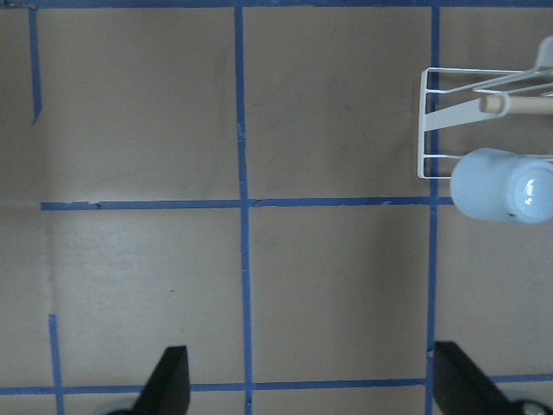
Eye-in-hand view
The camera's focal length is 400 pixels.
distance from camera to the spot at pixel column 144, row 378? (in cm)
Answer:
It's roughly 51.8 centimeters from the lens.
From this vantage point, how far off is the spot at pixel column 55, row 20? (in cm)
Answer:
47.1 centimeters.
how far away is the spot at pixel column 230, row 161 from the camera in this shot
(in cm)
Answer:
About 49.4 centimeters.
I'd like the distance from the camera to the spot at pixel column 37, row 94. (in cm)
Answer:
Around 47.9 centimeters.
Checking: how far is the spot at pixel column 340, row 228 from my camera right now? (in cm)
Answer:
I'd say 50.7 centimeters.
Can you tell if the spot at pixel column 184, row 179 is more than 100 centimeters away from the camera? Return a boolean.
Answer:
false
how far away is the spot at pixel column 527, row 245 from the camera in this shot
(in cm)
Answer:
Estimated at 51.6 centimeters.
